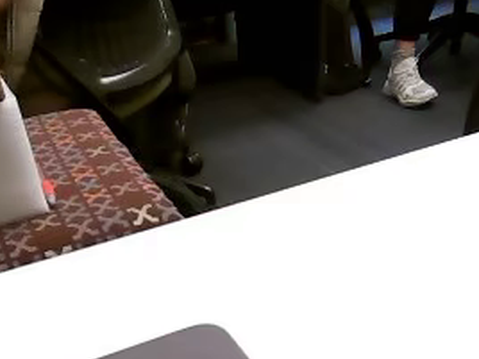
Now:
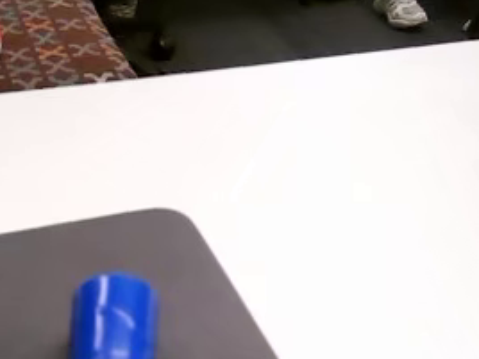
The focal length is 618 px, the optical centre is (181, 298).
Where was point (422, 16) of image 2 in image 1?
[432, 93]
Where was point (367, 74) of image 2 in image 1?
[352, 189]
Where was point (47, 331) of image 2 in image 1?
out of view
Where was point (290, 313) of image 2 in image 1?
out of view
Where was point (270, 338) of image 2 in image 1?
out of view
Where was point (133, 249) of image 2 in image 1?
out of view
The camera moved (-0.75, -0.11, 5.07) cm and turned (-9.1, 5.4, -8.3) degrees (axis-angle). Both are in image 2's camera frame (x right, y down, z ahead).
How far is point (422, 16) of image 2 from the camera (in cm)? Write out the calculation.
Match in image 1: (432, 93)
Lens distortion: small
Without the rotation = (432, 93) rotated by (9.1, -5.4, 8.3) degrees = (414, 24)
Shift in x = 414 − 422 = -8 px, too small to triangulate
Depth ≈ 205.3 cm
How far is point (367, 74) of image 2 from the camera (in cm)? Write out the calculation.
Match in image 1: (352, 189)
Lens distortion: small
Without the rotation = (352, 189) rotated by (9.1, -5.4, 8.3) degrees = (317, 111)
Shift in x = 317 − 367 = -50 px
Pixels from centre = 317 − 181 = 136 px
Depth = (focal length × move right − pixels from centre × move ahead) / shift = (618 × (-0.75) − 136 × 5.07) / (-50) = (-463.5 − 689.52) / (-50) = -1153.02 / (-50) = 23.1 cm
